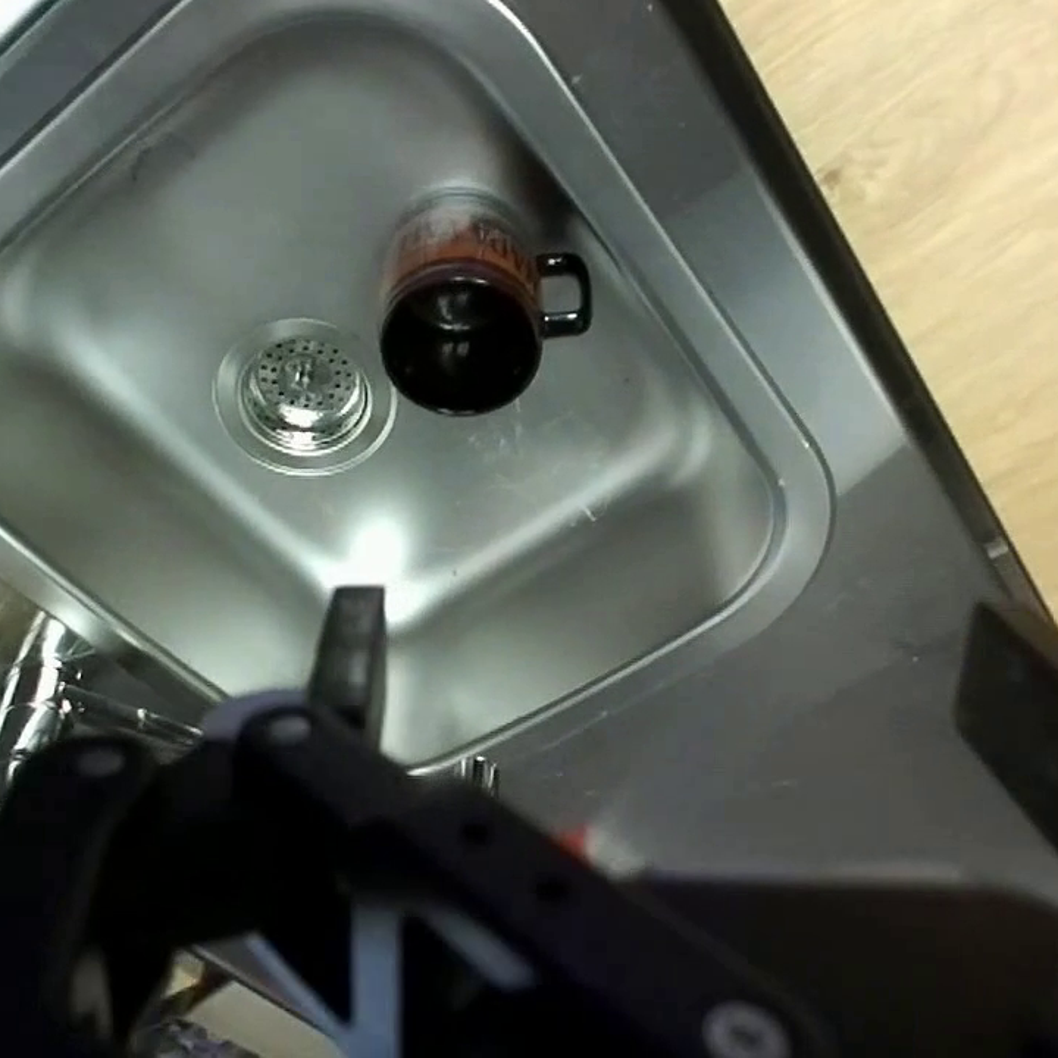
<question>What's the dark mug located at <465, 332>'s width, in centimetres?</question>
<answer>That'd be about 10.0 cm.</answer>
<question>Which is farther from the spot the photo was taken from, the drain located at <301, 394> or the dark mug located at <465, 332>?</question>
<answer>The drain, I'd say.</answer>
